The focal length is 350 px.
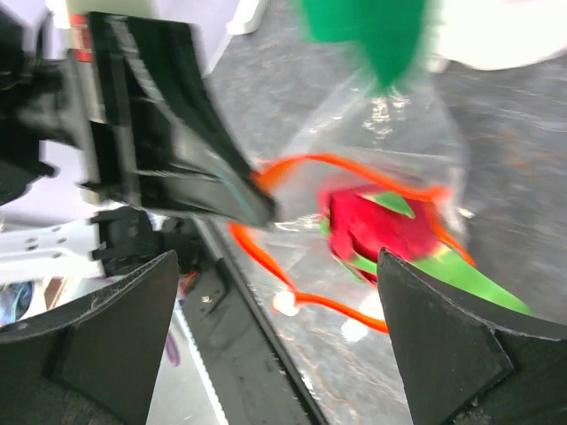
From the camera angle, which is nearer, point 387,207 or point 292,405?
point 387,207

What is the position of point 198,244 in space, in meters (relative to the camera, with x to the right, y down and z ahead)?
(-0.127, 0.047, 0.524)

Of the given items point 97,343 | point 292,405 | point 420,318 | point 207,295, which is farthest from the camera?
point 207,295

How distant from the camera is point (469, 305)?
0.089 meters

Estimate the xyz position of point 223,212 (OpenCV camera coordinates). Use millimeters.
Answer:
(-32, -1, 191)

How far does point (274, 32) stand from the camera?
510mm

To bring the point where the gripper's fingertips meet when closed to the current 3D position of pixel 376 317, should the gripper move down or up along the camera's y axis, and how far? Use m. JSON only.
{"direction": "down", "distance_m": 0.081}

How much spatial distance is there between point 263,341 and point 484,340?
0.382 meters

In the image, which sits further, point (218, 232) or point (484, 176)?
point (218, 232)

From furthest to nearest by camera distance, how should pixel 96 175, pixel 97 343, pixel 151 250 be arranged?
pixel 151 250, pixel 96 175, pixel 97 343

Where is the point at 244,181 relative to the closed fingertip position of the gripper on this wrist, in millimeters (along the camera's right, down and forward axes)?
(-18, -37, 31)

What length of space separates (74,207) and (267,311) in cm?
54.4

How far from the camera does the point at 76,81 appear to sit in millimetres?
171

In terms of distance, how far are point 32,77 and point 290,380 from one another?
36.4 cm

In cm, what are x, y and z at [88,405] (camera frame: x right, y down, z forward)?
(-4.4, 4.4, 7.9)

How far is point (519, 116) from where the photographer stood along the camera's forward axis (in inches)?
11.29

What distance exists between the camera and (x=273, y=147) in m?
0.471

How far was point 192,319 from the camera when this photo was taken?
515 millimetres

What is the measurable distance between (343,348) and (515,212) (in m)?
0.203

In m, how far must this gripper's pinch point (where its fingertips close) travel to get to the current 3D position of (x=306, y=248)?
0.260

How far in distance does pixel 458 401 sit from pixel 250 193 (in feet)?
0.416

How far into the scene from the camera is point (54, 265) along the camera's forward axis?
1.294 feet

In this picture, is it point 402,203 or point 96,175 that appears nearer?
point 96,175

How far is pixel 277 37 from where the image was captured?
50.4cm

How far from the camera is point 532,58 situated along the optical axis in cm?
28.2

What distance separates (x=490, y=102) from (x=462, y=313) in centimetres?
29.0

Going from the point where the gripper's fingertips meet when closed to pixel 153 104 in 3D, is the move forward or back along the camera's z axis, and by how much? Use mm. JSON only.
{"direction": "forward", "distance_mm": 33}
